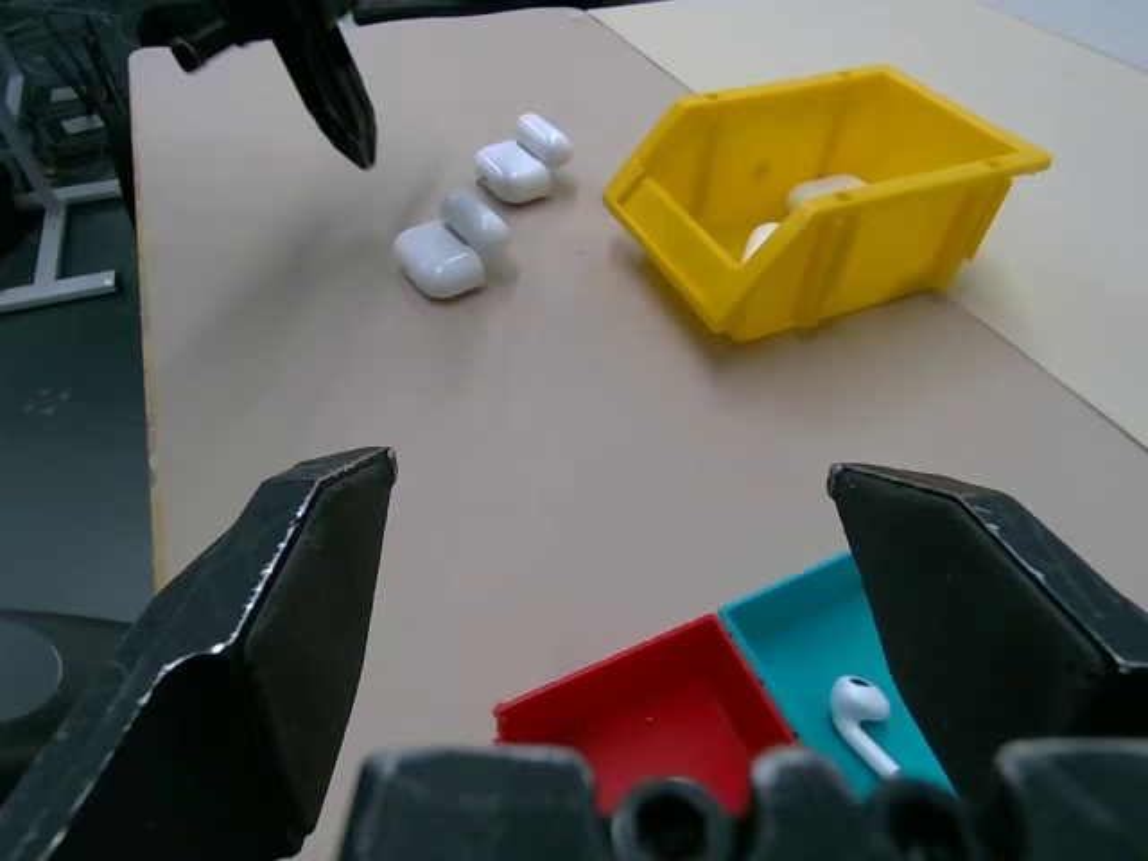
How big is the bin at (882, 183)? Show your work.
Physical size ≈ 18.7 cm
Edge pixels: (634, 236), (1040, 150)
Apparent size = √((1040 − 634)² + (236 − 150)²) = 415 px
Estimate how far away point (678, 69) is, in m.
0.568
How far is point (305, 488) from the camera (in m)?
0.075
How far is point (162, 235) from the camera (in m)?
0.397
